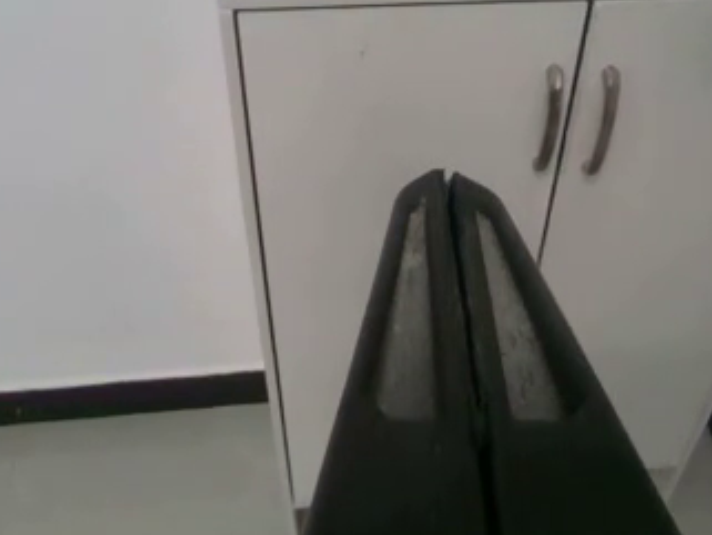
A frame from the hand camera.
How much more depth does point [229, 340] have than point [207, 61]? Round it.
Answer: 0.28 m, approximately.
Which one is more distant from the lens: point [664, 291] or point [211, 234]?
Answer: Point [211, 234] is farther.
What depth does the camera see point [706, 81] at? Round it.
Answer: The depth is 0.50 m.
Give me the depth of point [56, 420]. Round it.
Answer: 1.05 m or so.
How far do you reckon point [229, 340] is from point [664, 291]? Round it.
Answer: Around 0.58 m, point to point.
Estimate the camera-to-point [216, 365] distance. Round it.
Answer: It's 1.03 m away.
